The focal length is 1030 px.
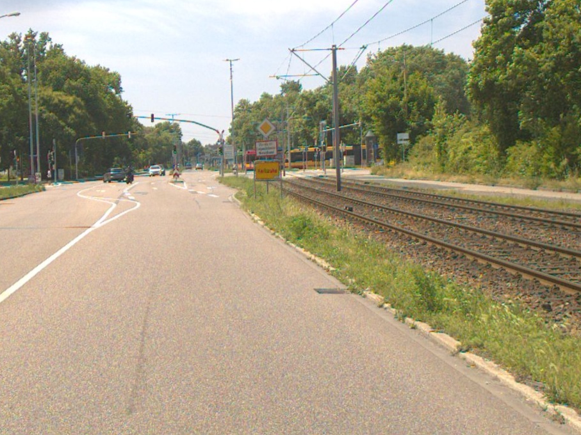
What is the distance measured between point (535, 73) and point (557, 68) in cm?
588

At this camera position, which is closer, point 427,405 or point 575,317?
point 427,405

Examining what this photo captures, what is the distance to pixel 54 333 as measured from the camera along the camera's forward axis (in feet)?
32.0

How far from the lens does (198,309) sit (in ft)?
38.0

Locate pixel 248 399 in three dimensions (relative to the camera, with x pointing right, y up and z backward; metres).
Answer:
(-0.29, -1.18, -7.13)

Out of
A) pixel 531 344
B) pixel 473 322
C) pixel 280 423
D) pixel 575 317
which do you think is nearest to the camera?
pixel 280 423

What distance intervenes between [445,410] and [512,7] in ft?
172

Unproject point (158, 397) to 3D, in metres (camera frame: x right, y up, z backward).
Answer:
(-0.90, -1.17, -7.04)

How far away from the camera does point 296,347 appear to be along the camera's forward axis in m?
9.16

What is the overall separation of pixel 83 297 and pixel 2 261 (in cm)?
498

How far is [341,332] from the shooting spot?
1011 centimetres

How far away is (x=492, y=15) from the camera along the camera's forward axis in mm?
55393

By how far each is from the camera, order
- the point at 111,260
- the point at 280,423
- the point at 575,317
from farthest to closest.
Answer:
the point at 111,260 → the point at 575,317 → the point at 280,423

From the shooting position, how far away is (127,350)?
29.2 ft

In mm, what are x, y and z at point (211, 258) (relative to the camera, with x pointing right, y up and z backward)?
(-1374, -671, -17875)

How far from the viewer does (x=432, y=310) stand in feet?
35.2

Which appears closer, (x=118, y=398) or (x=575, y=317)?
(x=118, y=398)

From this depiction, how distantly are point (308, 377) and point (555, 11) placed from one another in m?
46.4

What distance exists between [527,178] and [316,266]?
41684mm

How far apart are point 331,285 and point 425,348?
16.1 ft

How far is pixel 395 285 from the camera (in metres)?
13.1

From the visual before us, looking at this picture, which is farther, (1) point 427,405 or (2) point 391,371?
(2) point 391,371

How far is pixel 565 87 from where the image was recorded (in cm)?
5196
